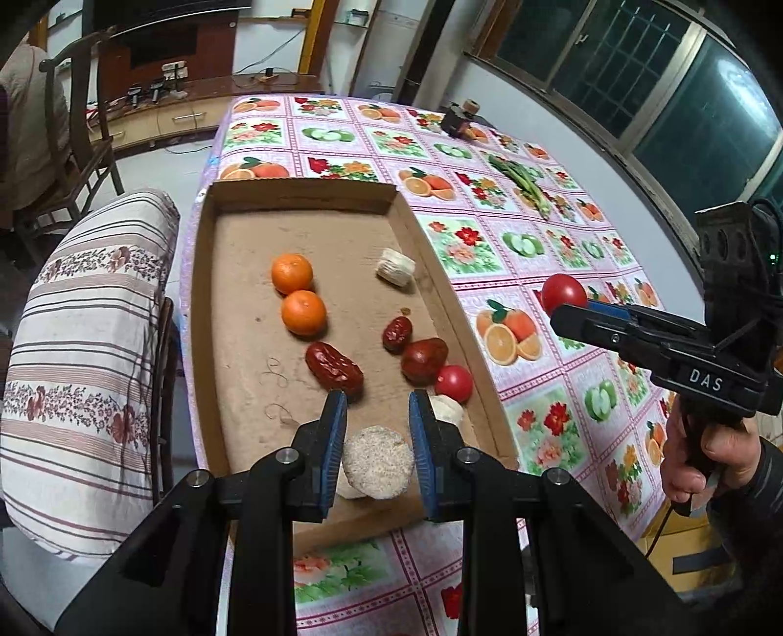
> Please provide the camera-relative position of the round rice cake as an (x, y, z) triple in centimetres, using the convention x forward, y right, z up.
(10.3, 0.0, -5.2)
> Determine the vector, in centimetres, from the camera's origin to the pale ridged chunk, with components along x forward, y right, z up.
(26.7, 1.7, 4.8)
